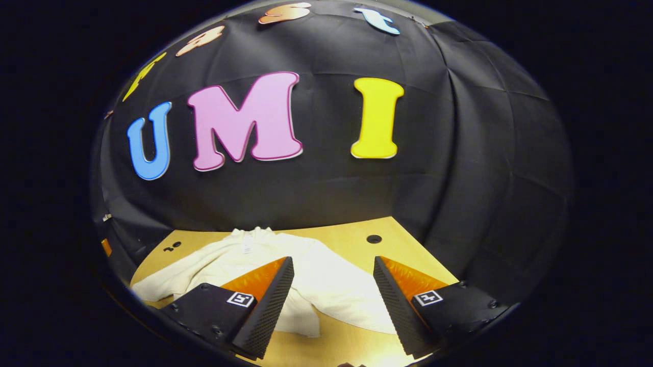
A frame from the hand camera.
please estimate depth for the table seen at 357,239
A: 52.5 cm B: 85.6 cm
A

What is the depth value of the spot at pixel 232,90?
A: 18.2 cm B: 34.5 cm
B

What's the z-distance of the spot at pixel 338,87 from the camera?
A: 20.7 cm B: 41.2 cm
B

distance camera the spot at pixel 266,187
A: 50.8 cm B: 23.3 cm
A

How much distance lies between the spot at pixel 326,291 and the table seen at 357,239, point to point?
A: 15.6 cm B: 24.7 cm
B

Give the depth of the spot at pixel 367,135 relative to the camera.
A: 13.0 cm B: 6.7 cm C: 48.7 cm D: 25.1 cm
C

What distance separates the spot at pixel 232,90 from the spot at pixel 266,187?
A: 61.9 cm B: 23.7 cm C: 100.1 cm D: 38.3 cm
D

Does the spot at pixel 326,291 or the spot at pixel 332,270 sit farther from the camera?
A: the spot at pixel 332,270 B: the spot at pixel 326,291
A

